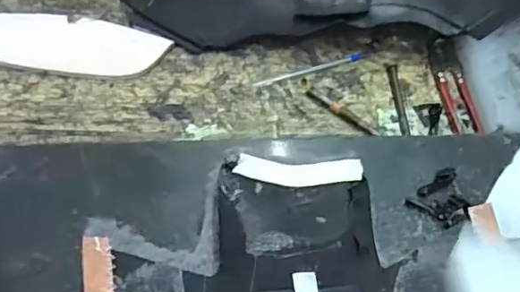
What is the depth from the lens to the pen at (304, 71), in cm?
43.7
